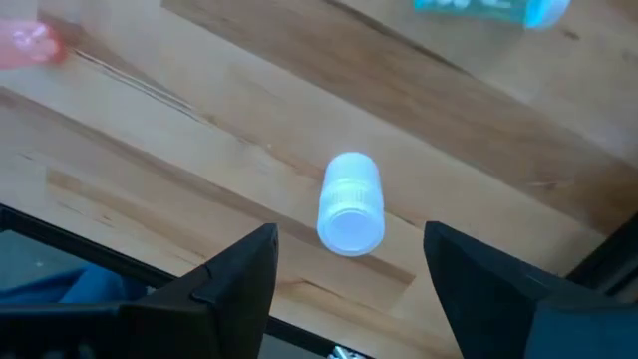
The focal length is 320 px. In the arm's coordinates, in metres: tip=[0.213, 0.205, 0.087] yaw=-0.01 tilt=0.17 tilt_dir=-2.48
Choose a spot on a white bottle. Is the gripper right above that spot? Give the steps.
White bottle: at (351, 222)
Spot straight below the gripper: (365, 138)
Offset right in the image ≈ -0.003 m
Offset up in the image ≈ -0.013 m
Image right, in the arm's axes = (cos(yaw), sin(yaw)) = (cos(-0.01), sin(-0.01)) = (1.000, -0.010)
Image up, in the arm's axes = (-sin(yaw), cos(yaw)) = (0.010, 1.000)
Move = offset right * image right + offset up * image up = -0.003 * (1.000, -0.010) + (-0.013) * (0.010, 1.000) = (-0.003, -0.013) m
Goal = tip + move = (0.213, 0.205) + (-0.003, -0.013) = (0.210, 0.192) m
Distance to move = sqrt((-0.003)^2 + (-0.013)^2) = 0.013 m
Lined up (within 0.02 m)? 0.013 < 0.02, so yes
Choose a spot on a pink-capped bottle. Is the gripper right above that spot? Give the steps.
Pink-capped bottle: at (32, 46)
Spot straight below the gripper: (365, 138)
Offset right in the image ≈ -0.196 m
Offset up in the image ≈ 0.051 m
Image right, in the arm's axes = (cos(yaw), sin(yaw)) = (cos(-0.01), sin(-0.01)) = (1.000, -0.010)
Image up, in the arm's axes = (-sin(yaw), cos(yaw)) = (0.010, 1.000)
Move = offset right * image right + offset up * image up = -0.196 * (1.000, -0.010) + 0.051 * (0.010, 1.000) = (-0.195, 0.053) m
Goal = tip + move = (0.213, 0.205) + (-0.195, 0.053) = (0.018, 0.258) m
Distance to move = sqrt((-0.195)^2 + 0.053^2) = 0.202 m
Lined up (within 0.02 m)? 0.202 >= 0.02, so no
